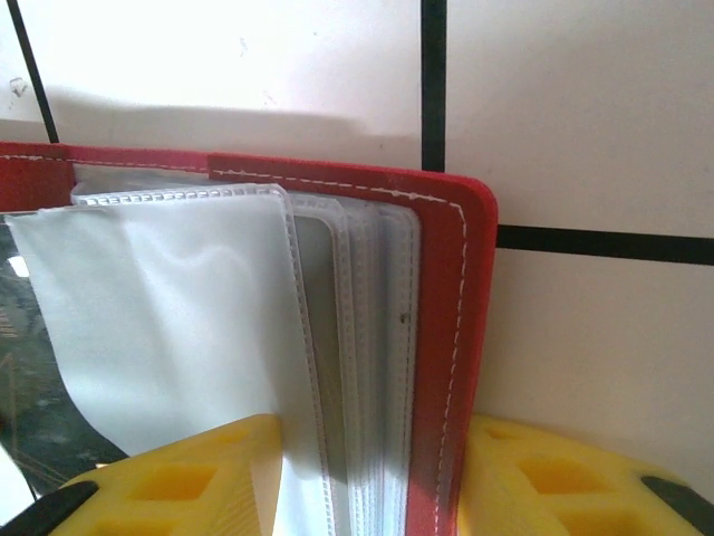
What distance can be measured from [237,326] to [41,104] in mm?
81

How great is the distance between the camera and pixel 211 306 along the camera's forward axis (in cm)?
8.4

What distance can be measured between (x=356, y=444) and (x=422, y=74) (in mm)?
65

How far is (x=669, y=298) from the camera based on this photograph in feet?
0.21

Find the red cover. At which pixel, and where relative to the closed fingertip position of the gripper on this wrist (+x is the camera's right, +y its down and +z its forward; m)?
(452, 335), offset (0.013, -0.024, -0.023)

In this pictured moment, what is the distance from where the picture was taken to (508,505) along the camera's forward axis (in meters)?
0.06

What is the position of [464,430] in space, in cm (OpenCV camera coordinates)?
(1.9, 2.8, 7.8)

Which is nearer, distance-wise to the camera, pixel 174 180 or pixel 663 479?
pixel 663 479

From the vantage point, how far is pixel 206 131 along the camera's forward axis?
0.294 feet

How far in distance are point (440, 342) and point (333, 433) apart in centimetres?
2.9

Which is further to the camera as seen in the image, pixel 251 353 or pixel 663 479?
pixel 251 353

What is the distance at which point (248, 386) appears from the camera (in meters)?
0.09

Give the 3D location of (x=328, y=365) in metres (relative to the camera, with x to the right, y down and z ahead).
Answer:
(-0.005, 0.016, 0.077)

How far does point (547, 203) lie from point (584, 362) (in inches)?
1.09

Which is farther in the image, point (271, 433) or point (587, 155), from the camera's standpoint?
point (271, 433)

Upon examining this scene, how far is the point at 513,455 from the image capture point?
69 mm

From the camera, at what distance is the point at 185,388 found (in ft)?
0.31

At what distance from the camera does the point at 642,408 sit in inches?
2.82
